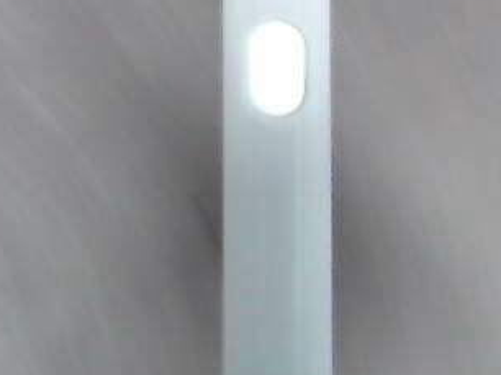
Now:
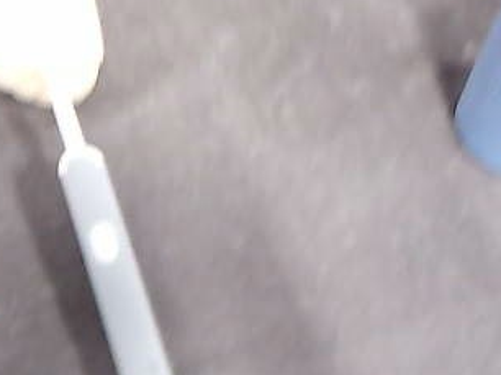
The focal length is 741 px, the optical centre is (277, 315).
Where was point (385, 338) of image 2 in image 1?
out of view
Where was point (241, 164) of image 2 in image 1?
out of view
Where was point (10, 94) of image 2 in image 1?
out of view
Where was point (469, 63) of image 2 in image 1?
out of view
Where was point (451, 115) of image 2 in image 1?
out of view
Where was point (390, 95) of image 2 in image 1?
out of view
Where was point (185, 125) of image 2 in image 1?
out of view
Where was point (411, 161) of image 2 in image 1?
out of view
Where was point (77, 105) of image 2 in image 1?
out of view
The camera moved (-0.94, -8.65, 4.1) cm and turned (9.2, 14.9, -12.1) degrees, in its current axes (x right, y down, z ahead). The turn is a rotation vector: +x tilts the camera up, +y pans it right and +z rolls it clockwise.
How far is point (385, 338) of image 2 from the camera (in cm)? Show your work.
Same point in image 1: out of view, so can't triangulate
Depth ≈ 32.5 cm
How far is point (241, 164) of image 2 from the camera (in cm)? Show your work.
Same point in image 1: out of view, so can't triangulate
Depth ≈ 34.5 cm
